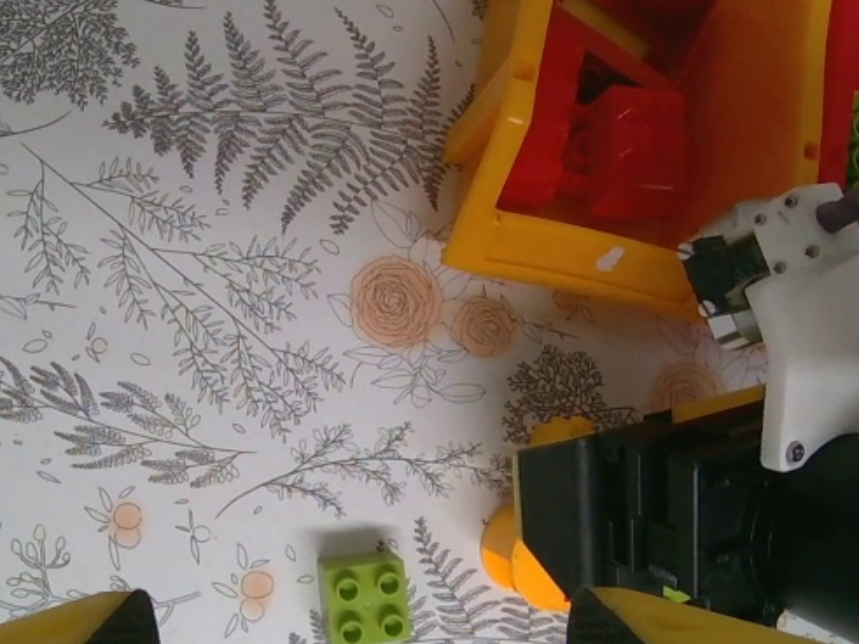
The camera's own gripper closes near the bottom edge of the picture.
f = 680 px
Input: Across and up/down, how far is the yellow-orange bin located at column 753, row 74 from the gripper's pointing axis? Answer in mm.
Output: Right by 161 mm, up by 61 mm.
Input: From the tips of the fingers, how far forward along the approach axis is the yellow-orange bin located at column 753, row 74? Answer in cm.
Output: 22.9 cm.
